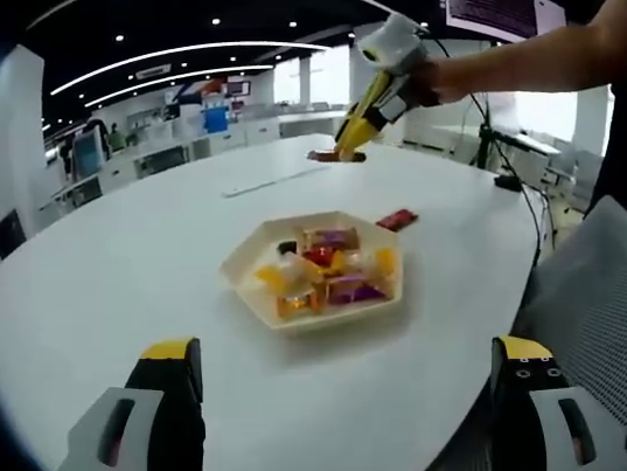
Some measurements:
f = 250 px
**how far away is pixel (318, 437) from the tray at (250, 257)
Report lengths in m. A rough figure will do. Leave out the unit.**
0.2

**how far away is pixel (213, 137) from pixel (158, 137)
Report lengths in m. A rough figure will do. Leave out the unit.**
0.6

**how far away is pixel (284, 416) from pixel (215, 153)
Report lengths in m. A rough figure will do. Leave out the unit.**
2.5

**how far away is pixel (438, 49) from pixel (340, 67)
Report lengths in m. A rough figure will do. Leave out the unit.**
2.2

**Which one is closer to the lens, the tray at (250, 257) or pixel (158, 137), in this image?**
tray at (250, 257)

